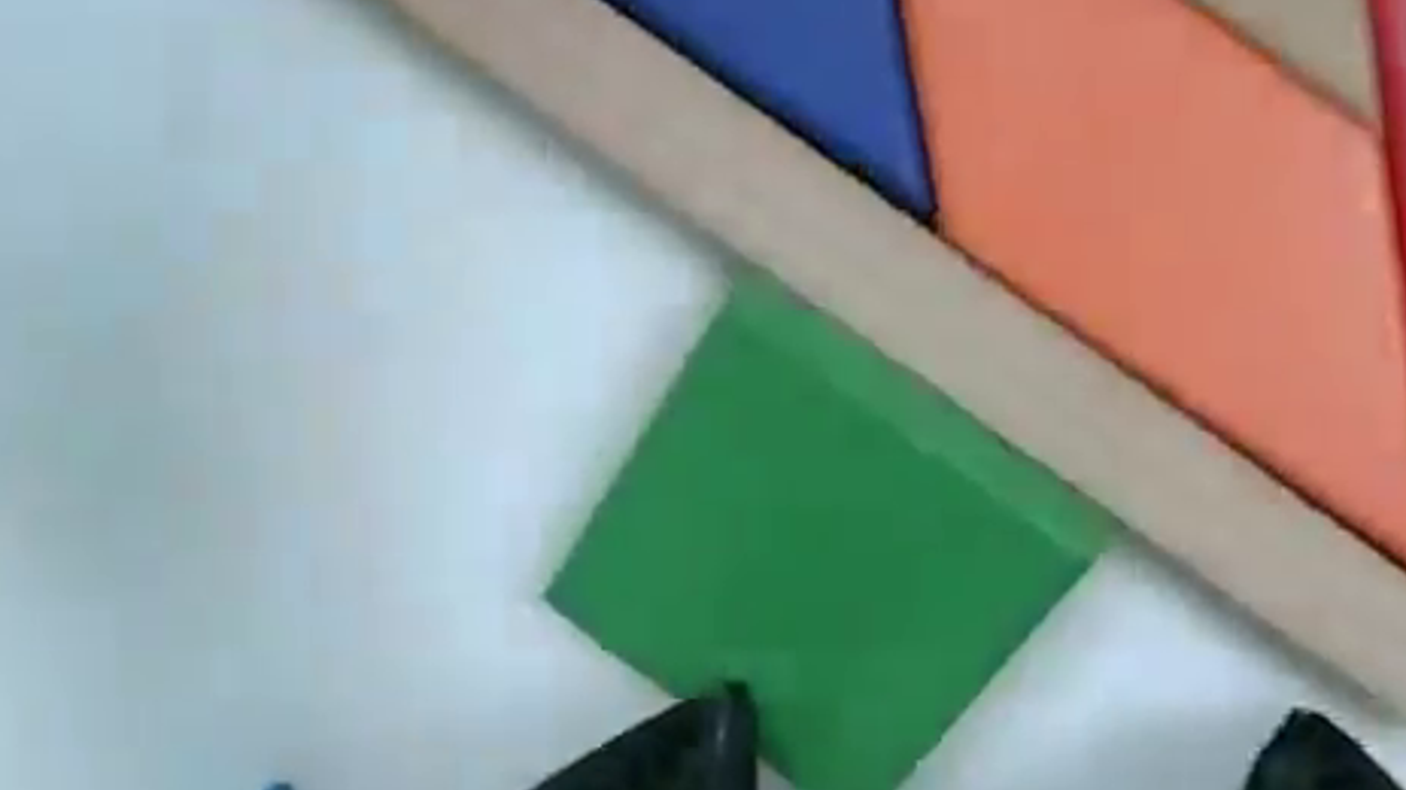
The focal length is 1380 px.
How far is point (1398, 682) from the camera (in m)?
0.12
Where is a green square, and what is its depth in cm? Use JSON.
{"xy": [818, 536], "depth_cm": 12.2}
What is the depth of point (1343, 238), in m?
0.11
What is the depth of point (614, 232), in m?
0.12
